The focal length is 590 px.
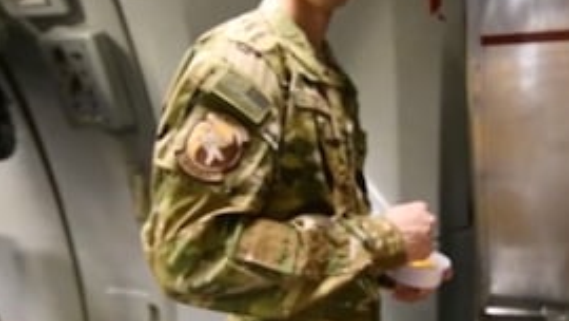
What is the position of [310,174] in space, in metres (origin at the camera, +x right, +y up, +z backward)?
(0.05, -0.02, -1.11)

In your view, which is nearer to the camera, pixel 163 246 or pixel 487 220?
pixel 163 246

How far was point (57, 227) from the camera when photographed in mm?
2386

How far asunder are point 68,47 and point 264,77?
46.9 inches

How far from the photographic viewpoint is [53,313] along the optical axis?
2.47 metres

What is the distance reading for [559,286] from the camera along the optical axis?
159 centimetres

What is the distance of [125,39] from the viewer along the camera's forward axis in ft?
6.55

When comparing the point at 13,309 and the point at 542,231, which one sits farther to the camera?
the point at 13,309

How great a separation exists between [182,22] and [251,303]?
1071 mm

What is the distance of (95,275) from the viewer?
2.37 metres

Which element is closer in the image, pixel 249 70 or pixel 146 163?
pixel 249 70

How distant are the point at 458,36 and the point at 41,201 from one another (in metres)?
1.73

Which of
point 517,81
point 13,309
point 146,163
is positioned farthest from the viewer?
point 13,309

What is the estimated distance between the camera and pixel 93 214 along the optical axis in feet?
7.57

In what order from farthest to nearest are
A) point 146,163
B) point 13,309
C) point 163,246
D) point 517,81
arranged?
point 13,309, point 146,163, point 517,81, point 163,246

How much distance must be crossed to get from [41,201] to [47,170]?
0.47ft

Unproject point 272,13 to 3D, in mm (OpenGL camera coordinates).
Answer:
(-21, 297, -1180)

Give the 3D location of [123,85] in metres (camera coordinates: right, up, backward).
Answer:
(-0.55, 0.26, -2.04)

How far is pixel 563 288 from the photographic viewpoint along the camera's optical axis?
158cm

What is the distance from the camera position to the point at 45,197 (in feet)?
7.81

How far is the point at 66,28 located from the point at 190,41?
48 cm

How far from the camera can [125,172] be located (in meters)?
2.20

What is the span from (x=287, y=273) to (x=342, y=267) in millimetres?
108
